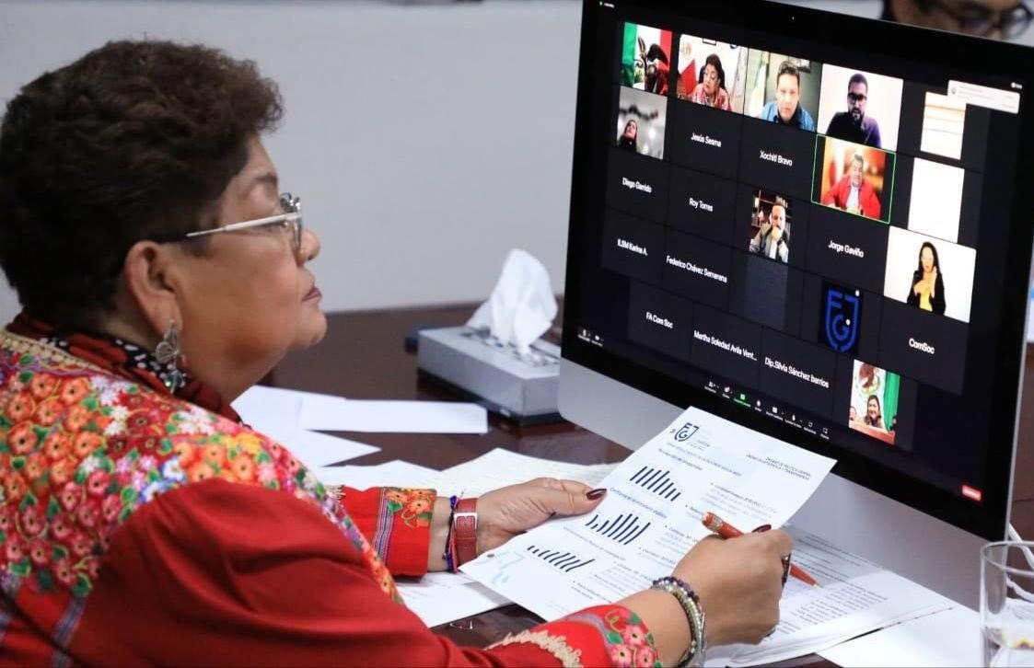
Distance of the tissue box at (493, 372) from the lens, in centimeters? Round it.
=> 226
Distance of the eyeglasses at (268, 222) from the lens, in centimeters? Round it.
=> 165
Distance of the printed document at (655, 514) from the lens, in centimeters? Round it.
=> 187
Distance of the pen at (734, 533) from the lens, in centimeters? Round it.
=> 178
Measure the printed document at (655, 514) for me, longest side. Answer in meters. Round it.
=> 0.29
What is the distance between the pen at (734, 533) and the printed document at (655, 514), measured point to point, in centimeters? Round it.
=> 11
